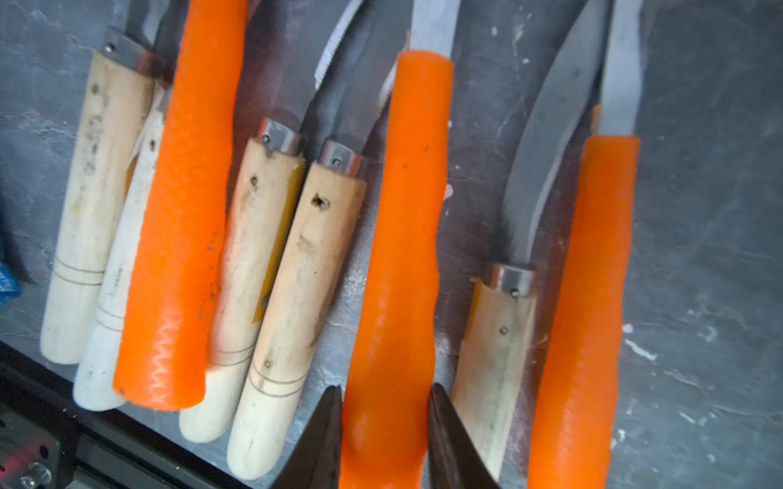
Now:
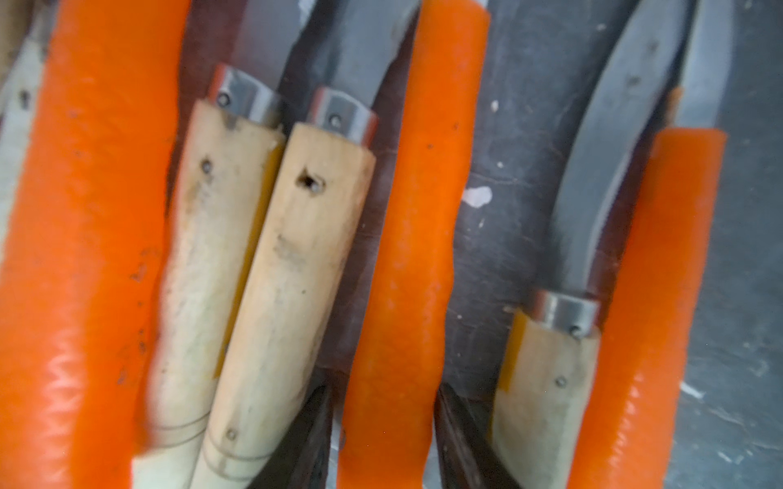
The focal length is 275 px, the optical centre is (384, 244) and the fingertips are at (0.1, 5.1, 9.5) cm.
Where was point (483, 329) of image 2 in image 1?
[454, 296]
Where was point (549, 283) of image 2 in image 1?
[500, 258]
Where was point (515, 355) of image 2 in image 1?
[473, 314]
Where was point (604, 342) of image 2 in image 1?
[551, 305]
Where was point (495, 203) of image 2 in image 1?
[455, 196]
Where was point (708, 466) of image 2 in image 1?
[672, 425]
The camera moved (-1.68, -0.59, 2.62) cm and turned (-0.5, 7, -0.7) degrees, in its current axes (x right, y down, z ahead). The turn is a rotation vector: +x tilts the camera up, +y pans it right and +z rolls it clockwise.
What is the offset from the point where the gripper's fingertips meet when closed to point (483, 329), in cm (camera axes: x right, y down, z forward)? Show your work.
In image 1: (454, 296)
Lens distortion: small
Without the rotation = (454, 296) rotated by (0.5, -7, 0.7) degrees = (418, 293)
Parallax in x = 418 - 483 = -65 px
Pixels from centre = 418 - 384 = 34 px
Depth = (focal length * move right - pixels from centre * move ahead) / parallax = (275 * (-1.68) - 34 * 2.62) / (-65) = (-462 - 89.08) / (-65) = -551.08 / (-65) = 8.5 cm
Right of the camera = (x - centre x) * depth / focal length = (483 - 384) * 8.5 / 275 = 3.1 cm
Down from the camera = (y - centre y) * depth / focal length = (329 - 244) * 8.5 / 275 = 2.6 cm
Offset = (right, down, depth) - fingertips = (3.1, 2.6, 8.5) - (0.1, 5.1, 9.5) = (3.0, -2.5, -1.0) cm
If I closed now, would that point be between the fingertips? no
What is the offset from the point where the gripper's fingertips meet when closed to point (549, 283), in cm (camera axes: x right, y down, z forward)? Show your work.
In image 1: (500, 258)
Lens distortion: small
Without the rotation = (500, 258) rotated by (0.5, -7, 0.7) degrees = (462, 256)
Parallax in x = 462 - 549 = -87 px
Pixels from centre = 462 - 384 = 78 px
Depth = (focal length * move right - pixels from centre * move ahead) / parallax = (275 * (-1.68) - 78 * 2.62) / (-87) = (-462 - 204.36) / (-87) = -666.36 / (-87) = 7.7 cm
Right of the camera = (x - centre x) * depth / focal length = (549 - 384) * 7.7 / 275 = 4.6 cm
Down from the camera = (y - centre y) * depth / focal length = (283 - 244) * 7.7 / 275 = 1.1 cm
Offset = (right, down, depth) - fingertips = (4.6, 1.1, 7.7) - (0.1, 5.1, 9.5) = (4.5, -4.0, -1.8) cm
If I closed now, would that point be between the fingertips? no
